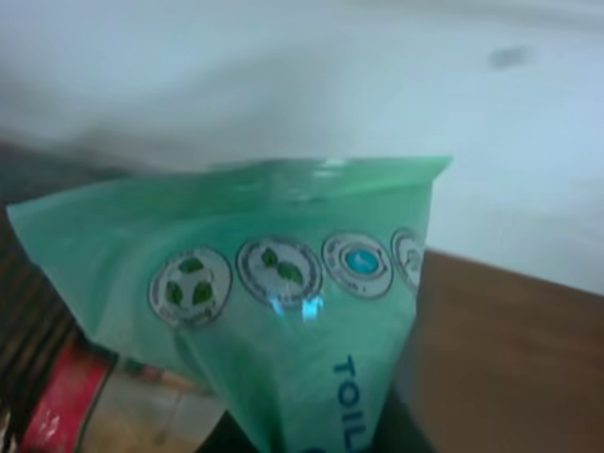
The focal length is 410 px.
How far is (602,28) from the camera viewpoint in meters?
0.31

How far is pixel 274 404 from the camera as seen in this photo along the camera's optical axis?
6.9 centimetres

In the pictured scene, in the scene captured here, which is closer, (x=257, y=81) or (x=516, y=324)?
(x=257, y=81)

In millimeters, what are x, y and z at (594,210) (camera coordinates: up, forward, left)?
(18, 448, -336)

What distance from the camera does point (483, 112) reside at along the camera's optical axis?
1.317 ft

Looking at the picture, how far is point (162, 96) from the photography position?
0.56m

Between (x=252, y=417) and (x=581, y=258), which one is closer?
(x=252, y=417)

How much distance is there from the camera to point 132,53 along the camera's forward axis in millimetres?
515

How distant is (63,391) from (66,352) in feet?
0.15

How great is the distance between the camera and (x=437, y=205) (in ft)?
1.76

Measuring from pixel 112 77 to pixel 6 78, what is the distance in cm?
22.7

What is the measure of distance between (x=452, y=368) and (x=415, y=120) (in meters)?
0.32

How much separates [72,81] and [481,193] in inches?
23.19

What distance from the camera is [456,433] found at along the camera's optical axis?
18.86 inches

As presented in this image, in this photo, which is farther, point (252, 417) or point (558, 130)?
point (558, 130)

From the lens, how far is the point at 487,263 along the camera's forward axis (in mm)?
598

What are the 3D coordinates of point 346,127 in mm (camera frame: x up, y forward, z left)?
(118, 486, -54)
